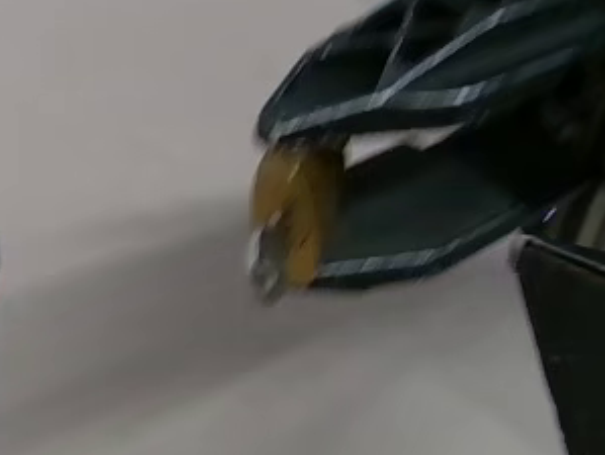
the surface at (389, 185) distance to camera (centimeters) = 14.8
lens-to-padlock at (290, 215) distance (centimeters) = 12.4
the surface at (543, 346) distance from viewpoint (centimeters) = 10.4
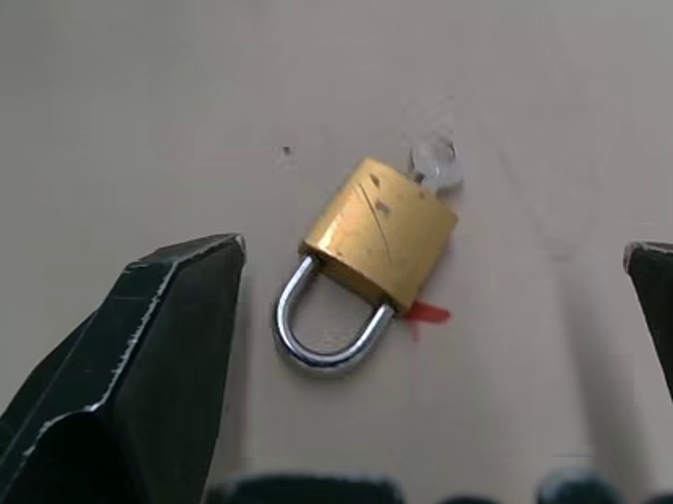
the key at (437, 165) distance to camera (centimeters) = 13.0
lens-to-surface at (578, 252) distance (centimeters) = 13.1
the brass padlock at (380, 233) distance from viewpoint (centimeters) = 11.2
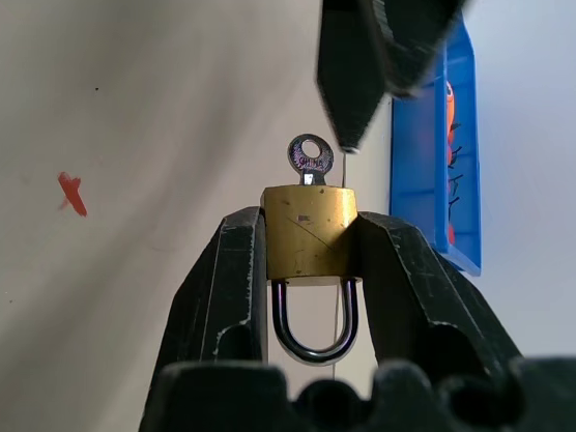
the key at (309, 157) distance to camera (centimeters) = 12.0
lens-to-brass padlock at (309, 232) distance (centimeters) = 9.8
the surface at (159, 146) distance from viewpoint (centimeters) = 17.9
